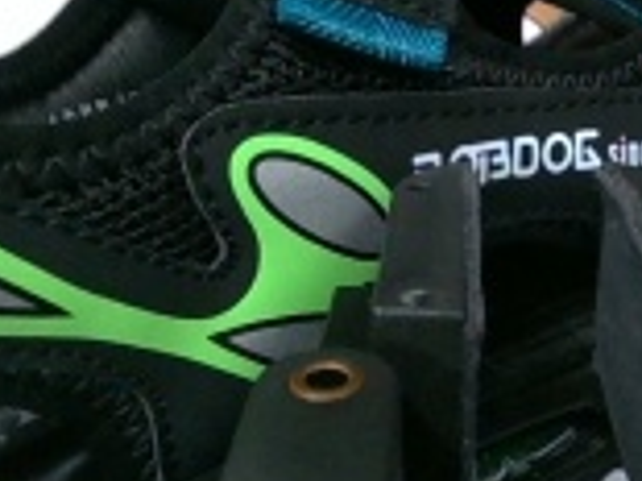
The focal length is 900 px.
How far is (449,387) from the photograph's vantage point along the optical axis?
7.3 centimetres

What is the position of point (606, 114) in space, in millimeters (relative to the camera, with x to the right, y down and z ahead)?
(37, -16, 112)

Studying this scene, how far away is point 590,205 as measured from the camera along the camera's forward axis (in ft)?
0.367

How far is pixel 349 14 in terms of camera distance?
101mm

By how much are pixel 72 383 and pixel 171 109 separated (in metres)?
0.031

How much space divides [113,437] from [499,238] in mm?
49

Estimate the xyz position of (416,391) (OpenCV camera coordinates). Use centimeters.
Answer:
(0.8, 1.2, 7.3)

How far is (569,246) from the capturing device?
0.379ft

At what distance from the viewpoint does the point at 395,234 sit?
0.085 metres

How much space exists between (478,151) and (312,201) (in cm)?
2.2

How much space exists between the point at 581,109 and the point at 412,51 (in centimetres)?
2.5

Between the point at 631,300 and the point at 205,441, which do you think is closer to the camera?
the point at 631,300

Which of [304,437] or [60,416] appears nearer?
[304,437]

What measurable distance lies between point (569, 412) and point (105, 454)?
0.174 feet

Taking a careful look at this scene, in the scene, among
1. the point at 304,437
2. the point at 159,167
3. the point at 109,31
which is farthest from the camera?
the point at 109,31

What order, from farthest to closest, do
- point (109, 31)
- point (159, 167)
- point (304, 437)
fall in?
point (109, 31) > point (159, 167) > point (304, 437)

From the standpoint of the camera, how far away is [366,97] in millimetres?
100

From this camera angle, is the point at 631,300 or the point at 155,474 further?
the point at 155,474

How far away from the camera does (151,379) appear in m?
0.101

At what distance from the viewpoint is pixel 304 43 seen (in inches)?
3.98

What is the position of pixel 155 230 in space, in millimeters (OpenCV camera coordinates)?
(-17, -1, 98)

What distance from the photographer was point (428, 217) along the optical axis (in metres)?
0.088
